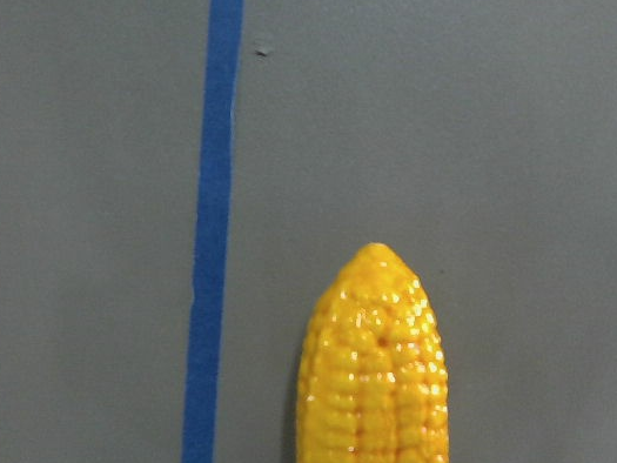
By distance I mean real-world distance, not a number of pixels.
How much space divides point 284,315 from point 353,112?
2.63 inches

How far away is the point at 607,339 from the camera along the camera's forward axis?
0.562ft

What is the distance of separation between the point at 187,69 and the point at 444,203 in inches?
3.51

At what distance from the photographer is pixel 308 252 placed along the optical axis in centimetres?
16.9

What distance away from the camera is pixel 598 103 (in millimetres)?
165

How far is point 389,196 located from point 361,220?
0.037 feet

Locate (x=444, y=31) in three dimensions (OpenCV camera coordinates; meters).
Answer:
(0.042, -0.061, 0.164)

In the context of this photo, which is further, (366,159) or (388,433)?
(366,159)

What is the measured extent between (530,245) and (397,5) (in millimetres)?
85

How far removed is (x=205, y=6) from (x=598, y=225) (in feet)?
0.457

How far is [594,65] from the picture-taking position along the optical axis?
16.5 centimetres

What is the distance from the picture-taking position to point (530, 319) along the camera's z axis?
6.72 inches

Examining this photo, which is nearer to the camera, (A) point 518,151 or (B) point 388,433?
(B) point 388,433

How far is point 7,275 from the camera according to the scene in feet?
0.561

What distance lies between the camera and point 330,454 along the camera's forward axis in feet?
0.446

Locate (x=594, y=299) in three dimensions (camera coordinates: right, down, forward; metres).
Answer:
(0.091, 0.021, 0.170)

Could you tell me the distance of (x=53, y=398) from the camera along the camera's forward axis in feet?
0.570

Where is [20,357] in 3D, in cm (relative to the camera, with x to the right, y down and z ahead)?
(-9.0, 4.0, 17.3)

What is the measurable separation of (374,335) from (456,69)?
3.37 inches

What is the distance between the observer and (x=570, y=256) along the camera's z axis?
0.169 meters

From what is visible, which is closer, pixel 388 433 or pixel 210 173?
pixel 388 433
